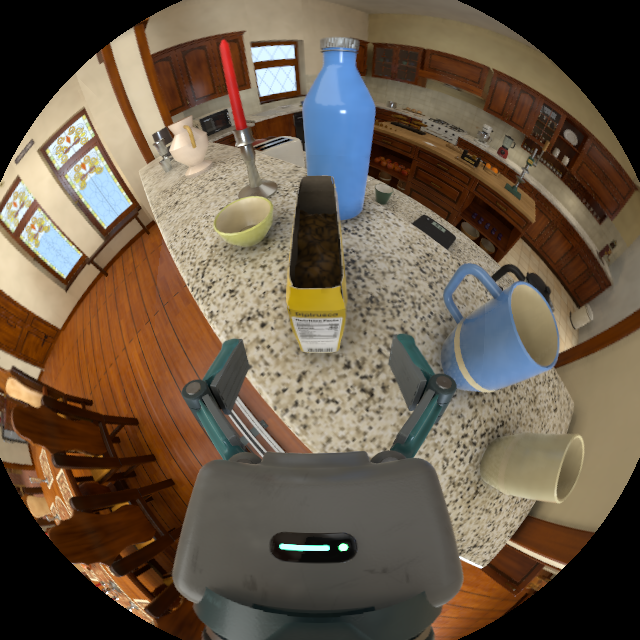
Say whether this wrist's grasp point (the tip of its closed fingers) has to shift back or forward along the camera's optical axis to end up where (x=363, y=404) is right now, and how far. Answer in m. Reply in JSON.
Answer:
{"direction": "forward", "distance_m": 0.086}

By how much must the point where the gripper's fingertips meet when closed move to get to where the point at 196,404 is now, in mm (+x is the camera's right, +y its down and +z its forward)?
(-58, 20, -52)

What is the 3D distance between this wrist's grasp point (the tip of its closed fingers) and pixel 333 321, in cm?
3.2

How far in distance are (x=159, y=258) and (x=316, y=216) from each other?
2.57 metres

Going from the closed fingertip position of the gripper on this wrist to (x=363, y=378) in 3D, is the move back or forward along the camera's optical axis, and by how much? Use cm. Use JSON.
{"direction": "forward", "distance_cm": 9.8}

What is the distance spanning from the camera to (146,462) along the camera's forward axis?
943 millimetres

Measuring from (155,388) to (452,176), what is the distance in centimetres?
304.8

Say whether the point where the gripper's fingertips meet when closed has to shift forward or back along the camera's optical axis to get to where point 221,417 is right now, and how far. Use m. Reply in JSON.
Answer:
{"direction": "back", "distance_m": 0.060}

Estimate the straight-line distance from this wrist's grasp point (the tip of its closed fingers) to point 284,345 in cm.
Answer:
12.4

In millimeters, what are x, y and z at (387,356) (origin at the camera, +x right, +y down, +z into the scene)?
(82, 44, 242)

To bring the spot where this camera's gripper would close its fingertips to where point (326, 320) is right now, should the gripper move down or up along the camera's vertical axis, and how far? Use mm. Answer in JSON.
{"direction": "up", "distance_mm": 20}

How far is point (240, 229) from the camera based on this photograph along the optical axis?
0.33 metres

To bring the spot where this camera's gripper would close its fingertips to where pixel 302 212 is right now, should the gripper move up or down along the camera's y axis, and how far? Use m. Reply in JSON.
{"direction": "up", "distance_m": 0.146}

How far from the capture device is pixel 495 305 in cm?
14.3

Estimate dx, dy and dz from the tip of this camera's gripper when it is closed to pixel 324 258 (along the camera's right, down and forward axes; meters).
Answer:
(0.006, -0.079, 0.057)

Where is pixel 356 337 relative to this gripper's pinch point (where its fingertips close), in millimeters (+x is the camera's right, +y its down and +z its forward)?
(46, 1, 118)

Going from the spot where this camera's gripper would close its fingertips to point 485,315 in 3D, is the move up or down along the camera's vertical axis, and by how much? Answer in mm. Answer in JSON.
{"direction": "up", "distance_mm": 25}

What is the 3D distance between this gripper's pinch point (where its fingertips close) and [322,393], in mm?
112

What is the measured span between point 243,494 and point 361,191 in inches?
14.45

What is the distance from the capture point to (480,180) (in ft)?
3.38
